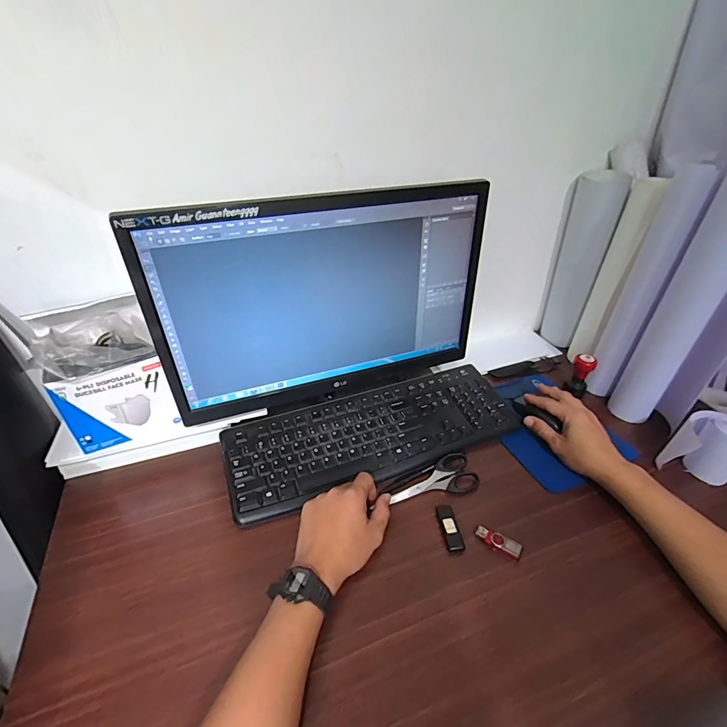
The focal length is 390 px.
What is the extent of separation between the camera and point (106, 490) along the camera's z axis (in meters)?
0.55

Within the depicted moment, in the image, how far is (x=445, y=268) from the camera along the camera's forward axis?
556mm

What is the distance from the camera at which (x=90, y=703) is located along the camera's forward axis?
1.163 ft

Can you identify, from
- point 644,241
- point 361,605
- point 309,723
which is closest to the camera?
point 309,723

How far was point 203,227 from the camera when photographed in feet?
1.34

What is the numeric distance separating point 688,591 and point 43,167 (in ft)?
2.76

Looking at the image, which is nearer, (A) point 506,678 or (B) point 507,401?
(A) point 506,678

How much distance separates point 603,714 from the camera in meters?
0.34

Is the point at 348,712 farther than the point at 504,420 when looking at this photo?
No

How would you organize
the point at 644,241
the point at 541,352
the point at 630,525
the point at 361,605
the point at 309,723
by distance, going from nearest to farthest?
the point at 309,723 → the point at 361,605 → the point at 630,525 → the point at 644,241 → the point at 541,352

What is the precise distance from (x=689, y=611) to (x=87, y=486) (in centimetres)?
76.1

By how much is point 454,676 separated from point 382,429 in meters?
0.30

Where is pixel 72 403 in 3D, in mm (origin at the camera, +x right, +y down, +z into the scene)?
(-356, 49, 474)

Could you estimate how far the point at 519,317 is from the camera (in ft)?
2.96

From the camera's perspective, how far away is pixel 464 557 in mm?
459

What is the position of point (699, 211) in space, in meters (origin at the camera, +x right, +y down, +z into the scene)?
(0.427, -0.193, 0.492)

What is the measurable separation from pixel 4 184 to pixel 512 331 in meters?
0.91

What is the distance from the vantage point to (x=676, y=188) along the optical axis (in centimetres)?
52.7

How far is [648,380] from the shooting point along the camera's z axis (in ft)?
2.05

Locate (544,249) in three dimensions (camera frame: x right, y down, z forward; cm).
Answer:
(36.9, -23.2, 79.1)

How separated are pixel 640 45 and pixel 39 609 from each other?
1.18m

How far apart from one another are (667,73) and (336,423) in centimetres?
76.9

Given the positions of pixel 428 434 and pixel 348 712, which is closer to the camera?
pixel 348 712
